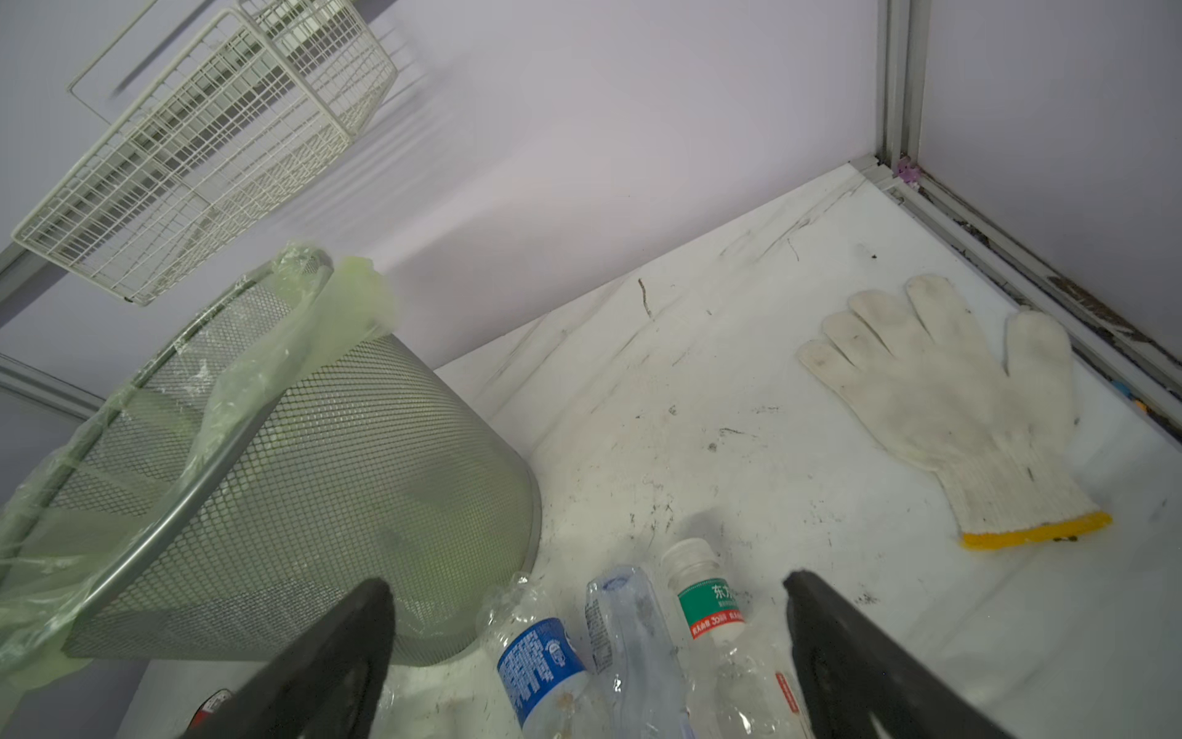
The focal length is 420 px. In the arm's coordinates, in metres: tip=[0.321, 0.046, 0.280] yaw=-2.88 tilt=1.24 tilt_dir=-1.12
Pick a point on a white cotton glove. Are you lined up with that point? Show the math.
White cotton glove: pixel (979, 424)
Spot straight below the gripper: (781, 693)
Offset right in the picture ≈ 0.176 m
Offset up in the picture ≈ 0.134 m
Picture right, in the arm's axes = (cos(yaw), sin(yaw)) = (cos(-2.88), sin(-2.88)) = (-0.966, -0.259)
Picture up, in the arm's axes = (-sin(yaw), cos(yaw)) = (0.259, -0.966)
Move = offset right × picture right + offset up × picture up = 0.176 × (-0.966, -0.259) + 0.134 × (0.259, -0.966) = (-0.135, -0.175) m
New position = tip + move = (0.321, 0.046) + (-0.135, -0.175) = (0.186, -0.129) m
Length of the move = √((-0.135)² + (-0.175)²) = 0.221 m
Lined up (within 0.02 m)? 0.221 ≥ 0.02, so no
